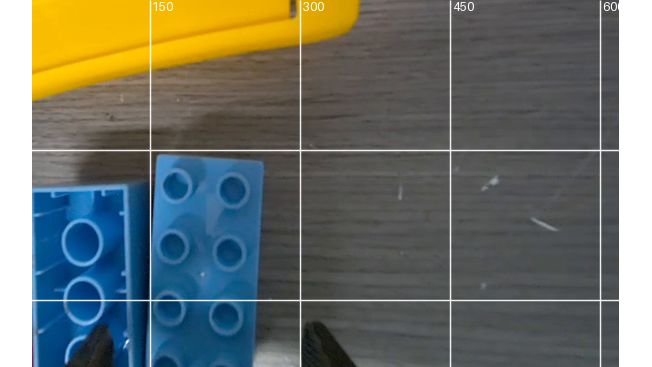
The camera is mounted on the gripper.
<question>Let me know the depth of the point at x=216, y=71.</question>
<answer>11.8 centimetres</answer>
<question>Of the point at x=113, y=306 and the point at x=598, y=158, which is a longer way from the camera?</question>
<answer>the point at x=598, y=158</answer>
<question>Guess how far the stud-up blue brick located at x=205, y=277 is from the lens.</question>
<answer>10.3 centimetres</answer>
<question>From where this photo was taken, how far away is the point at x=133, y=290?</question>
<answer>9.8 centimetres</answer>
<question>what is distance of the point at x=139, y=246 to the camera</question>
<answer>10.1 centimetres</answer>
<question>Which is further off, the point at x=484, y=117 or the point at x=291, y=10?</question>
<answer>the point at x=484, y=117</answer>
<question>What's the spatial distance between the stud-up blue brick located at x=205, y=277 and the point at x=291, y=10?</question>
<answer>7.2 centimetres</answer>
